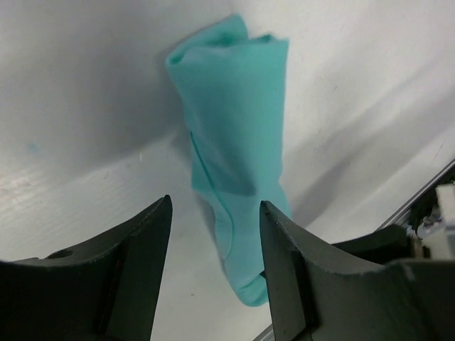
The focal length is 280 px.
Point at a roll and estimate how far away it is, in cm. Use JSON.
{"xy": [234, 106], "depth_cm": 15.7}
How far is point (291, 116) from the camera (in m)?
0.242
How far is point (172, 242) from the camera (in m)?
0.227
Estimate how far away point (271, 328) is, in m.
0.389
